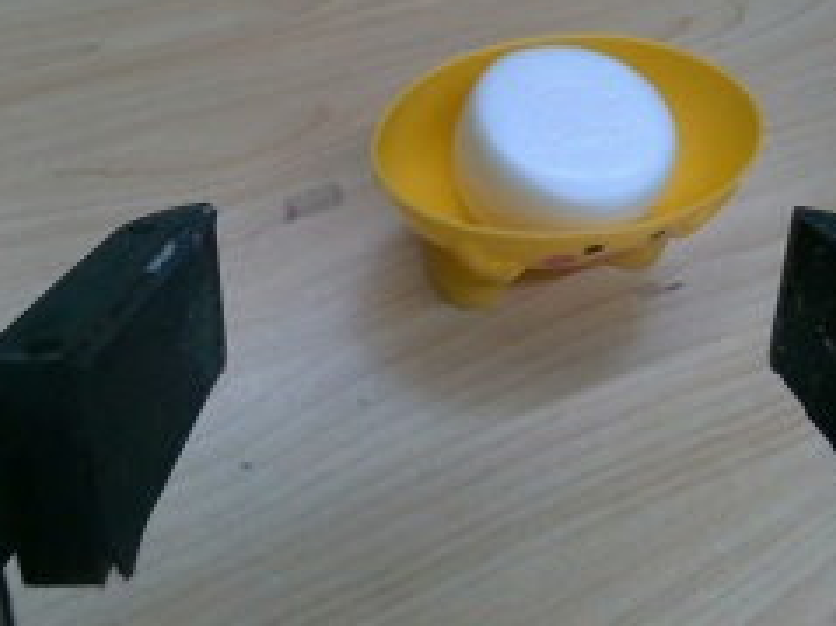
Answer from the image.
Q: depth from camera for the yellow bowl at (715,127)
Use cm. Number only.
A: 24.8
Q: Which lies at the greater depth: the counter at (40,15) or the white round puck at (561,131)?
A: counter
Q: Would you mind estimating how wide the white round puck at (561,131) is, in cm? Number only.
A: 6.5
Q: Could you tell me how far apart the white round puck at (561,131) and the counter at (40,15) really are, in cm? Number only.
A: 21.9
